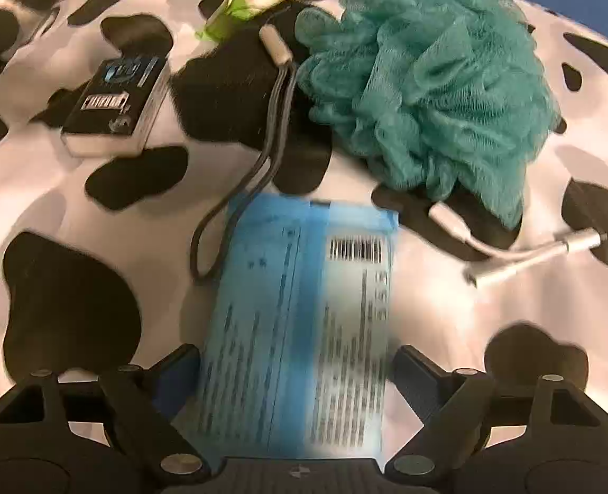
Say the depth of point x=389, y=367.
Roughly 0.132 metres
hey which is further back, point x=472, y=330 or point x=518, y=45
Point x=472, y=330
I need the actual distance from point x=144, y=150 to point x=384, y=307, not the on-screen one.
Roughly 0.161 metres
